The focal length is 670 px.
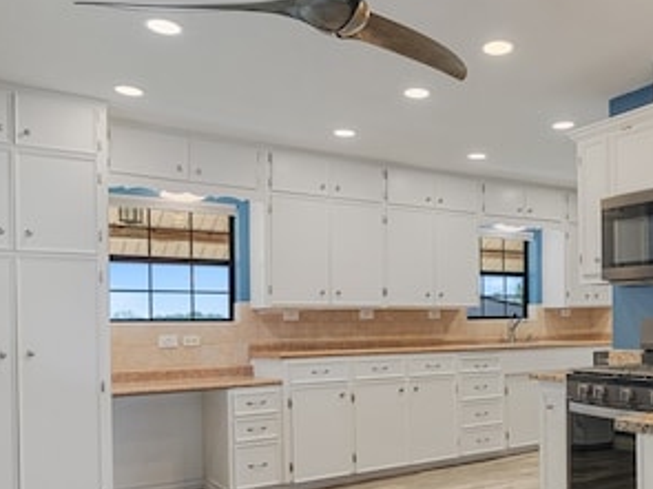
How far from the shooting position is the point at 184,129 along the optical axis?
16.6 ft

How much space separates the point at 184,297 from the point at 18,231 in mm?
1386

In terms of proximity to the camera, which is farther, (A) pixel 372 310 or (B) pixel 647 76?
(A) pixel 372 310

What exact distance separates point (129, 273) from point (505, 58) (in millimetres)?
3122

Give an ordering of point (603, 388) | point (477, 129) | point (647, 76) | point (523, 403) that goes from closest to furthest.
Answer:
point (603, 388), point (647, 76), point (477, 129), point (523, 403)

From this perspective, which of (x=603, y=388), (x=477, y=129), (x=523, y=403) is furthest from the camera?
(x=523, y=403)

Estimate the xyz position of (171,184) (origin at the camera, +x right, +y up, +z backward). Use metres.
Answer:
(-1.01, 0.38, -5.02)

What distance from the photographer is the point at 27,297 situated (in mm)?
4182

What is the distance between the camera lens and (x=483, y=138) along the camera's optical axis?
4948 millimetres

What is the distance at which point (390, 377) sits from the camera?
17.0ft

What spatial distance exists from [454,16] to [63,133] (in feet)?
8.12

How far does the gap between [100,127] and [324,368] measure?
6.90 ft

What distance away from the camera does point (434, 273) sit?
5828 mm

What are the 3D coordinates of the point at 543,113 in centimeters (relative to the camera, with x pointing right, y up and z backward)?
(142, 85, -431)

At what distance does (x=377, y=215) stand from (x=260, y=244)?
1.03 meters

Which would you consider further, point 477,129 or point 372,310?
point 372,310

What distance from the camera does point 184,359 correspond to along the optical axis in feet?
17.0

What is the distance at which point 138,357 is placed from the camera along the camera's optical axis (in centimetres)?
507

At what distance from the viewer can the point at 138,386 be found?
4.67m

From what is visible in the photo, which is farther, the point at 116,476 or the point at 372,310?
the point at 372,310

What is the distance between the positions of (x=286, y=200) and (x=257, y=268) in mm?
570

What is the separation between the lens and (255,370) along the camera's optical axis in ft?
17.0

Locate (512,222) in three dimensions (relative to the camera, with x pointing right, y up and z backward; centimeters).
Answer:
(180, 22, -632)
